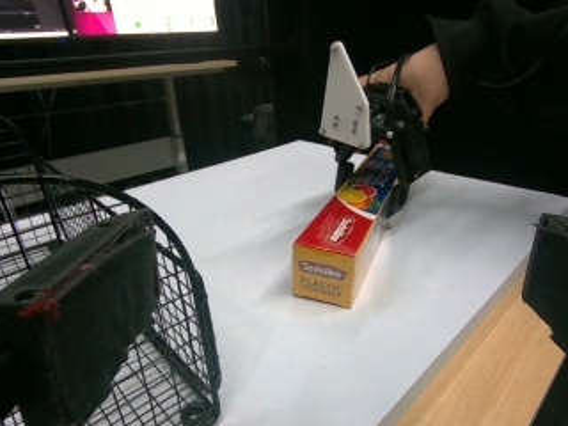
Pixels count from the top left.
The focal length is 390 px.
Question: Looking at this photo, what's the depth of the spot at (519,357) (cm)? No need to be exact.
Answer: I'd say 28 centimetres.

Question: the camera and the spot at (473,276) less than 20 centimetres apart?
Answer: nope

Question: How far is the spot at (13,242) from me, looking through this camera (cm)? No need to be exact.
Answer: That's 45 centimetres.

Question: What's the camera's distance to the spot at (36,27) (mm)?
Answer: Somewhere near 1585 millimetres.

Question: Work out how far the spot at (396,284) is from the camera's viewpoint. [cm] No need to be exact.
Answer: Somewhere near 34 centimetres.

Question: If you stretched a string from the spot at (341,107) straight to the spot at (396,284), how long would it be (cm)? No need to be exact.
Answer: It comes to 17 centimetres.

